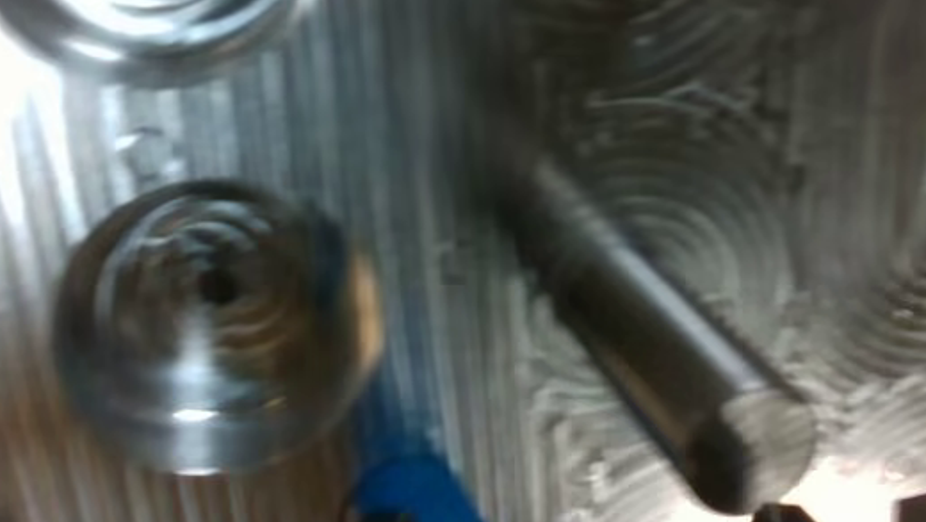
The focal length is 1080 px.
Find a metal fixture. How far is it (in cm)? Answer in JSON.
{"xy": [219, 328], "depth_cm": 14.8}
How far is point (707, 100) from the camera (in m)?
0.148
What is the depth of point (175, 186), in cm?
13.3
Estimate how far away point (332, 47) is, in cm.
13.1
